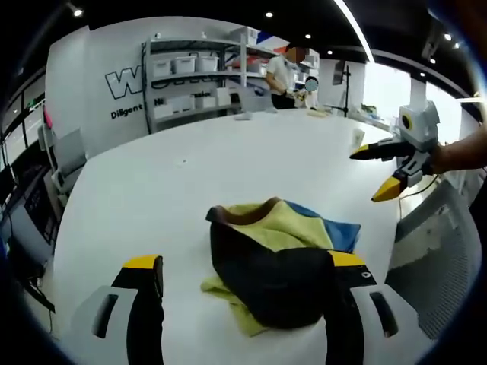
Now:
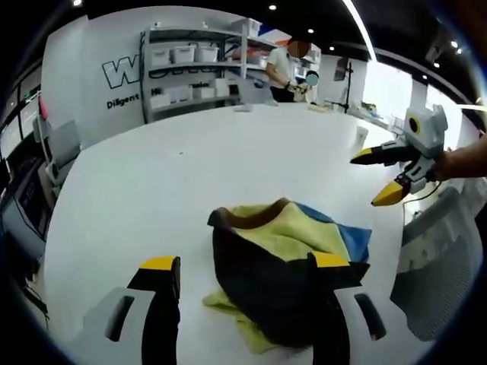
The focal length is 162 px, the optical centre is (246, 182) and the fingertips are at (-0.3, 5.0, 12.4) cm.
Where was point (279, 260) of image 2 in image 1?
[269, 251]
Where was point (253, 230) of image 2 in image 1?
[248, 225]
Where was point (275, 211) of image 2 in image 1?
[266, 209]
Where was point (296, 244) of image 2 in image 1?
[284, 237]
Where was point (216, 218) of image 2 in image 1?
[213, 214]
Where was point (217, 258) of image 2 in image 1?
[214, 248]
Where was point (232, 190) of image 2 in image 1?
[230, 192]
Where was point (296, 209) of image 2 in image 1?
[285, 206]
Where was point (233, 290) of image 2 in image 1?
[226, 275]
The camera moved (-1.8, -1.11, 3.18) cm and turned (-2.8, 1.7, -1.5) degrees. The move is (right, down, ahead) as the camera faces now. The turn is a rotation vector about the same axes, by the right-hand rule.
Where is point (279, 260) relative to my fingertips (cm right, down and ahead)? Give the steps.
Match in image 1: (269, 251)
Lens distortion: too large to triangulate
Depth by eye ~ 18.1 cm
Right of the camera ~ 4.1 cm
Down from the camera ~ 9.7 cm
From the fingertips = (right, down, depth) - fingertips = (4.1, 9.7, 18.1) - (-0.3, 5.0, 12.4) = (4.4, 4.7, 5.7) cm
Between the fingers? no
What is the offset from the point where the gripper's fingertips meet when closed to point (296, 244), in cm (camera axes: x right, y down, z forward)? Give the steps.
Match in image 1: (284, 237)
Lens distortion: too large to triangulate
Depth by eye ~ 19.1 cm
Right of the camera ~ 6.5 cm
Down from the camera ~ 8.0 cm
From the fingertips = (right, down, depth) - fingertips = (6.5, 8.0, 19.1) - (-0.3, 5.0, 12.4) = (6.8, 3.0, 6.7) cm
Between the fingers? no
